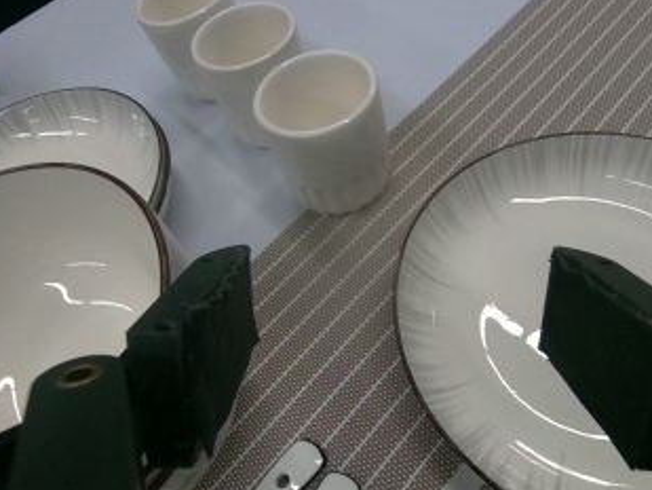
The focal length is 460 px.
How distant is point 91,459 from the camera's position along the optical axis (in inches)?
2.03

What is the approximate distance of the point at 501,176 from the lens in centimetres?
23.4

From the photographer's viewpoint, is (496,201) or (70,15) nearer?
(496,201)

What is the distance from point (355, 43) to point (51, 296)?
271 mm

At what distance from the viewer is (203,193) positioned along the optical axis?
0.998ft

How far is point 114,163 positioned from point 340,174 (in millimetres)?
172

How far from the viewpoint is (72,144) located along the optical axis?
0.331 meters

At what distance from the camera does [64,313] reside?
195 mm

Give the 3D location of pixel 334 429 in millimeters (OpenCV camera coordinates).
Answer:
(4, 85, 212)

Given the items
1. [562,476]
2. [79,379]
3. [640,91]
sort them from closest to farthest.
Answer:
[79,379], [562,476], [640,91]

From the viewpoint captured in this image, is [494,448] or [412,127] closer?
[494,448]

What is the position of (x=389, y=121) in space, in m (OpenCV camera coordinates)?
(0.042, -0.082, 0.301)

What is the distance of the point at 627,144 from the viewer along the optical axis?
0.219m

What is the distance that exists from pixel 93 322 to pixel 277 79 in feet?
0.480

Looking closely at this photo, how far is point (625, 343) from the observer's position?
0.236ft

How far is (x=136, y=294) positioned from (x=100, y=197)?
0.156 ft

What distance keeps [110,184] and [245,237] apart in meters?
0.128

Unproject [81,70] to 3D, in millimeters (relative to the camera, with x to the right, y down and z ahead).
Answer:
(-211, -151, 409)

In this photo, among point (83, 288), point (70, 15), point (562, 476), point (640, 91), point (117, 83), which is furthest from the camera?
point (70, 15)

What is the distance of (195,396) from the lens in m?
0.070

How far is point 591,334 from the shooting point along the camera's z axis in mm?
81

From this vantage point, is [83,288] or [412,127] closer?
[83,288]

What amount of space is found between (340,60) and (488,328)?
15.4 cm
